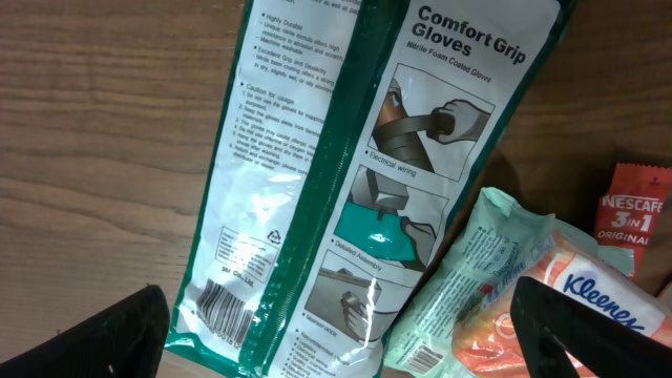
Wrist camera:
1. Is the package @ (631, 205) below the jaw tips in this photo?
No.
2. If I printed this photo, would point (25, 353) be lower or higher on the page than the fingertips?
Point (25, 353) is lower in the photo.
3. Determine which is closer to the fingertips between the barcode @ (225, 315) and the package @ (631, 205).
The answer is the barcode.
